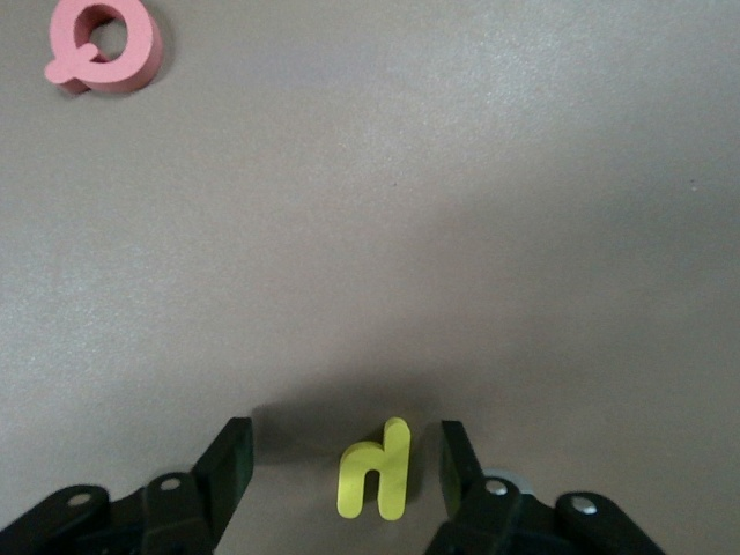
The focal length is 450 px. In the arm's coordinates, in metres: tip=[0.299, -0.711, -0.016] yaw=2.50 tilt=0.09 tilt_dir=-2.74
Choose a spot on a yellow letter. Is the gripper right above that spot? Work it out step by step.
Yellow letter: at (363, 457)
Where the gripper would land: (345, 451)
Offset right in the image: about 0.006 m
Offset up in the image: about 0.005 m
Image right, in the arm's axes = (cos(yaw), sin(yaw)) = (cos(2.50), sin(2.50)) = (-0.801, 0.598)
Image up, in the arm's axes = (-sin(yaw), cos(yaw)) = (-0.598, -0.801)
Move = offset right * image right + offset up * image up = 0.006 * (-0.801, 0.598) + 0.005 * (-0.598, -0.801) = (-0.008, 0.000) m
Goal = tip + move = (0.299, -0.711) + (-0.008, 0.000) = (0.291, -0.711) m
Distance to move = sqrt((-0.008)^2 + 0.000^2) = 0.008 m
Lined up (within 0.02 m)? 0.008 < 0.02, so yes
